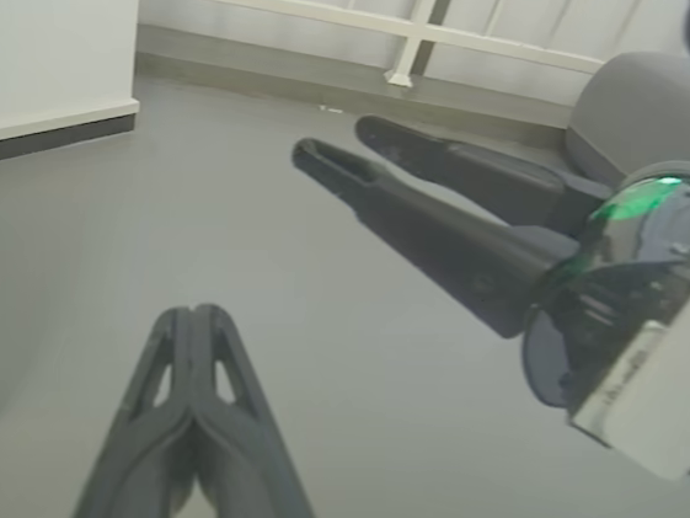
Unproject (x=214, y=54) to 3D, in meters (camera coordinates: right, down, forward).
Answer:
(-0.397, -0.623, 1.834)

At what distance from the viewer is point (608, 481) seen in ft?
2.946

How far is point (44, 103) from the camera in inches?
45.02

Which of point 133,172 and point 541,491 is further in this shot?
point 133,172

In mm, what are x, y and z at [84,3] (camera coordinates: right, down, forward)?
(-500, -498, 1117)

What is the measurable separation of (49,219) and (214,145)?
507 millimetres

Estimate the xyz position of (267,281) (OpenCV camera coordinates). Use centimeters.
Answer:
(-13.4, 3.9, 104.1)

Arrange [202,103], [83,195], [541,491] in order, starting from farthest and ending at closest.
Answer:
1. [202,103]
2. [83,195]
3. [541,491]

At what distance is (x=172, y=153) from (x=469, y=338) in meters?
0.742

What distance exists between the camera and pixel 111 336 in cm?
82.4

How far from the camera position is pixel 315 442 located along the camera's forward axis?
2.588ft

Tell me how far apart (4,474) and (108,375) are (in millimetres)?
191

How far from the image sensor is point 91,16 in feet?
3.764

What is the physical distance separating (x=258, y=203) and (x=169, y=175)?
200 millimetres

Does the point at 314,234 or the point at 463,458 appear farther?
the point at 314,234

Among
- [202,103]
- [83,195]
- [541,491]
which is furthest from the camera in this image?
[202,103]

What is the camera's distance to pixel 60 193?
3.525 feet

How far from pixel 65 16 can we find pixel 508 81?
147.2 cm

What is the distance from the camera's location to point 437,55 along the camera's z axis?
80.86 inches

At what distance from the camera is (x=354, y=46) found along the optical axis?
2.020 metres

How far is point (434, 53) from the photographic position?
2.048 meters

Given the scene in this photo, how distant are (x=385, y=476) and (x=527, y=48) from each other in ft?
5.370

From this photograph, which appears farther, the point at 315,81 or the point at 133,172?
the point at 315,81
